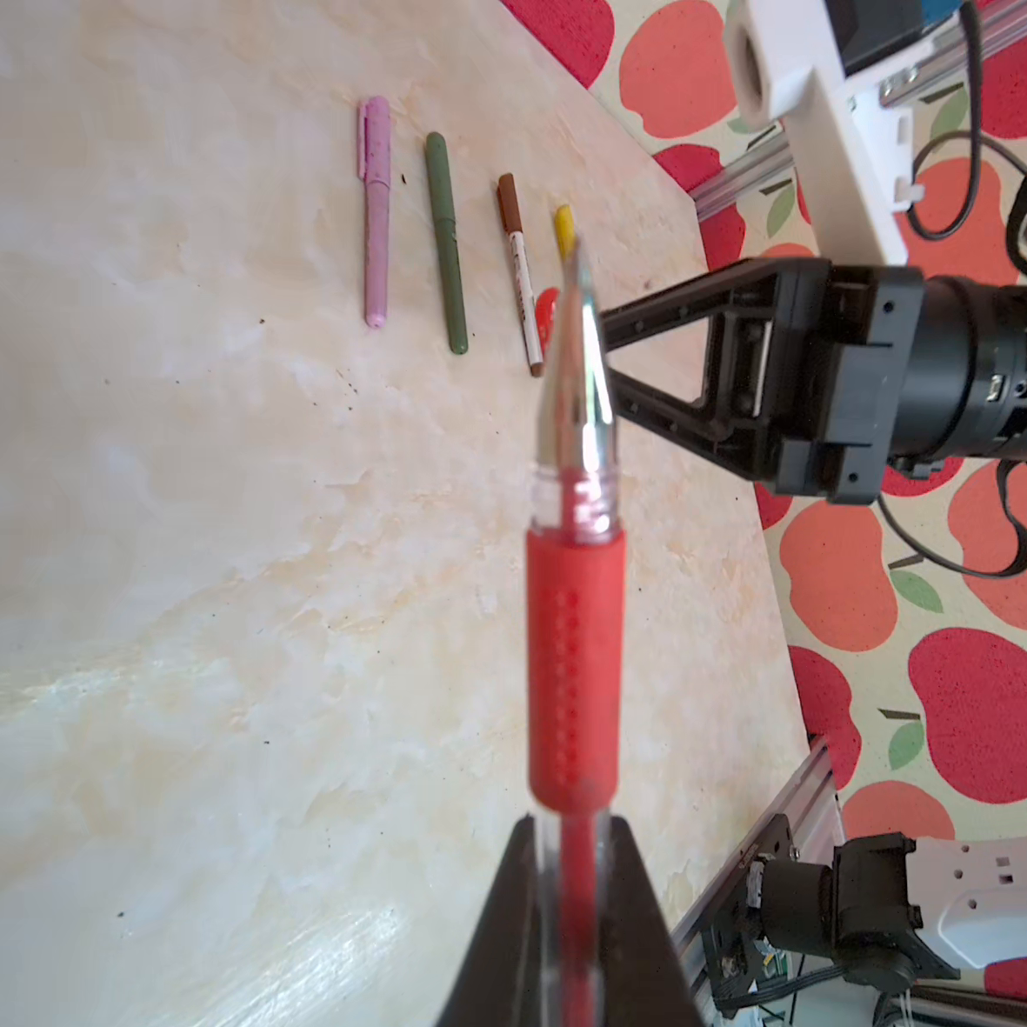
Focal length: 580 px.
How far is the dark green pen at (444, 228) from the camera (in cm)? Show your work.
True size ~ 13.8 cm
Edge pixels: (434, 132), (459, 353)
Apparent size = sqrt((459 - 434)**2 + (353 - 132)**2) = 222 px
Distance from the camera = focal length * true size / apparent size = 580 * 13.8 / 222 = 36.1 cm
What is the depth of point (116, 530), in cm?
20.4
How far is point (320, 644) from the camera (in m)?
0.25
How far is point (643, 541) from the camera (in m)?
0.50
